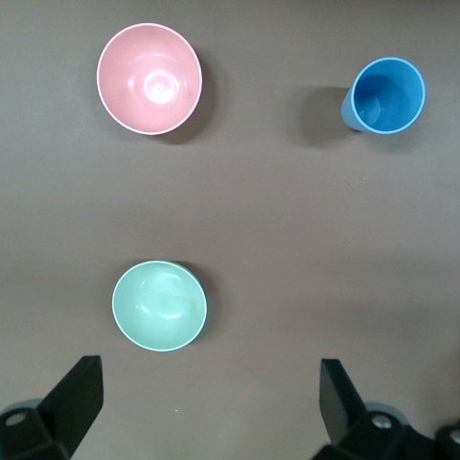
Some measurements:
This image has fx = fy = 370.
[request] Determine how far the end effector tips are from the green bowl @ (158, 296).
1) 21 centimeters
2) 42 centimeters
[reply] 2)
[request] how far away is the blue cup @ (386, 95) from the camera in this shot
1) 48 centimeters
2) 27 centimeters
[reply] 1)
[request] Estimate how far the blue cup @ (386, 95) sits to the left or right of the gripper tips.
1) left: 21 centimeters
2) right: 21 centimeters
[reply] 2)
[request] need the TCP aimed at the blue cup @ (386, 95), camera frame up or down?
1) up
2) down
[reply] 1)
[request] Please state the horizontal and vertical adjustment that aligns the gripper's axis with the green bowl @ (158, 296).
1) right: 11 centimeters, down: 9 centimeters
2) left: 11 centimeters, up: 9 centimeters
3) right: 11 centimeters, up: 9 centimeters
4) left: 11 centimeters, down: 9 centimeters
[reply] 4)
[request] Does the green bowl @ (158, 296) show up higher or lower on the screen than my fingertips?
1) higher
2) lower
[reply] 1)
